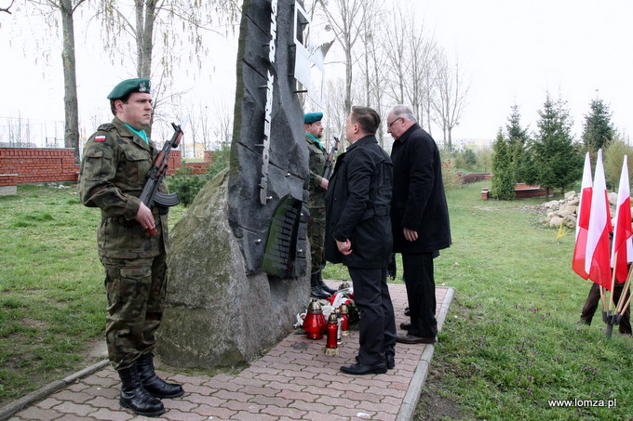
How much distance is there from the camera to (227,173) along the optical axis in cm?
461

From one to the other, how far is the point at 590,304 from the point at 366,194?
4.07 meters

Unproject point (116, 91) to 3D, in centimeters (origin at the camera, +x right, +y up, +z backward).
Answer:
(-131, 78, -336)

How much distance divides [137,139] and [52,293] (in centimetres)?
359

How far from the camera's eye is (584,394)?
13.7ft

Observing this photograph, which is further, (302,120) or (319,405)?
(302,120)

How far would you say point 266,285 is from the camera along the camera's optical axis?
15.3ft

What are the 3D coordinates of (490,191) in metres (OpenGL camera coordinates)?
(9.03, 0.97, -26.53)

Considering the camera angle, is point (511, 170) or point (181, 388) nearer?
point (181, 388)

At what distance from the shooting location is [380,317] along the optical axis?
4023mm

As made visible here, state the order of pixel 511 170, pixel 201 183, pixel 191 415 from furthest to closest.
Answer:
pixel 511 170 > pixel 201 183 > pixel 191 415

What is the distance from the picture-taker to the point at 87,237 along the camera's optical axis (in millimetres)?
9461

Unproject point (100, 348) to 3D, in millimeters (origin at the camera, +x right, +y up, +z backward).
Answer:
(-1949, -1240, -4594)

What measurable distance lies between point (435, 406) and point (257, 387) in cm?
135

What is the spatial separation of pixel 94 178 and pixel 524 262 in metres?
9.43

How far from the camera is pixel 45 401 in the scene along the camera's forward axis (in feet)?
11.3

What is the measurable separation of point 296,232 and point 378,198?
133 centimetres

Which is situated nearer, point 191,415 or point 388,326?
point 191,415

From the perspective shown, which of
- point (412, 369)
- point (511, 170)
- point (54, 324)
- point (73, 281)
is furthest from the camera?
point (511, 170)

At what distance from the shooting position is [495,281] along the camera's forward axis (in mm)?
8531

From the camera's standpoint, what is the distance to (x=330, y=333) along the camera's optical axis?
4438 mm

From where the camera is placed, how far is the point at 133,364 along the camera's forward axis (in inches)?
133

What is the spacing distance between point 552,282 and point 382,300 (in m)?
5.77
